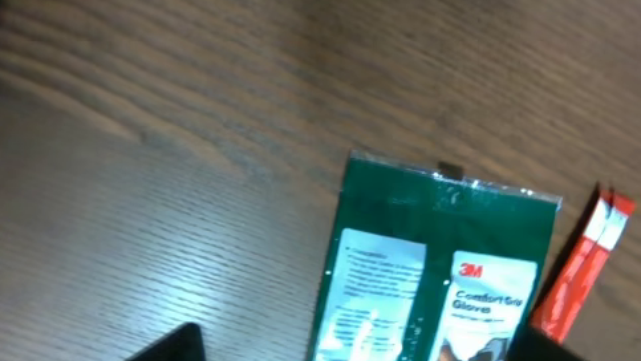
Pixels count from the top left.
Please report the distance between the lens and the surface at (39, 349). I need it in cm. 25.3
Compute the norm of the vector from the surface at (507, 162) to the surface at (21, 215). I need it in cm. 27.7
Tell me how far into the scene the surface at (205, 170) sits, measured from the camera. I need it in cm. 24.5
Looking at this photo, what's the depth of the surface at (292, 292)? I need it in cm. 25.8
is the surface at (400, 220) further away than 62 centimeters from cam
Reply YES or NO. NO
